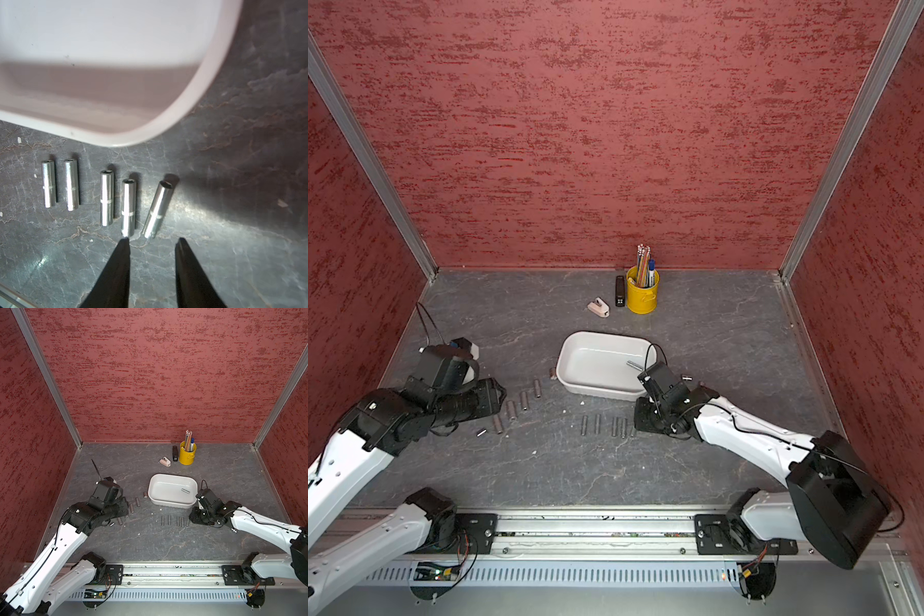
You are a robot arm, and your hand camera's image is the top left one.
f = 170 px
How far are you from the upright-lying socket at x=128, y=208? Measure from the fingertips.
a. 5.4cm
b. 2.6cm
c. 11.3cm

a

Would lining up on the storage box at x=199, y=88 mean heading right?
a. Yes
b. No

a

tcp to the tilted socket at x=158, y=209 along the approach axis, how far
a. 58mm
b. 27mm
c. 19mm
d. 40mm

d

